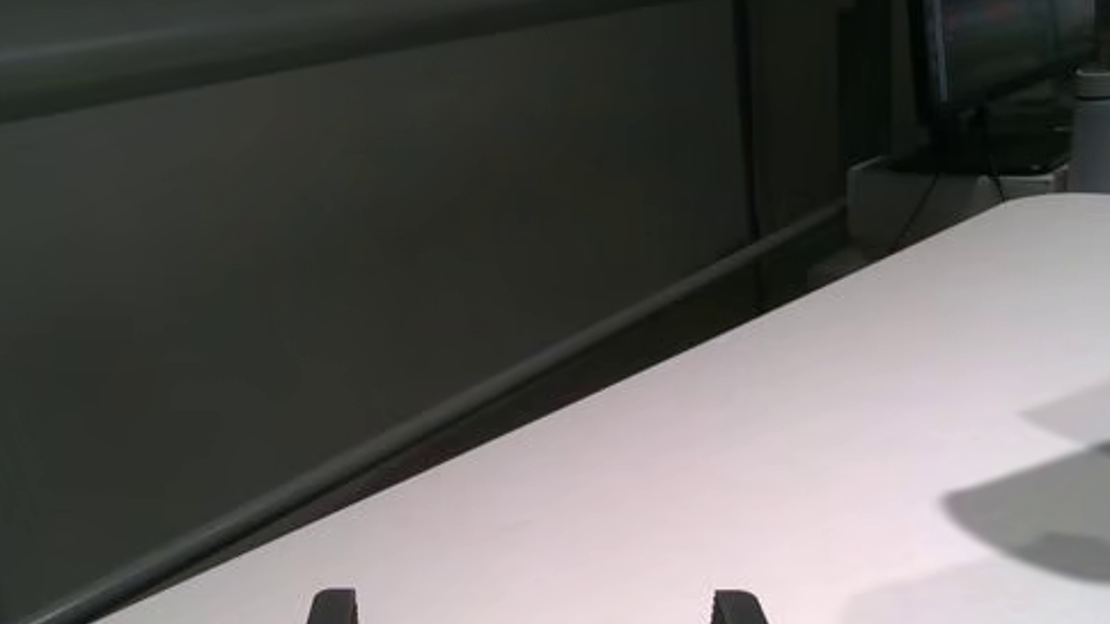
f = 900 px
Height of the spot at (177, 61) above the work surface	218 millimeters
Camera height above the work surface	206 millimeters
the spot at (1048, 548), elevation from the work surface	0 millimeters
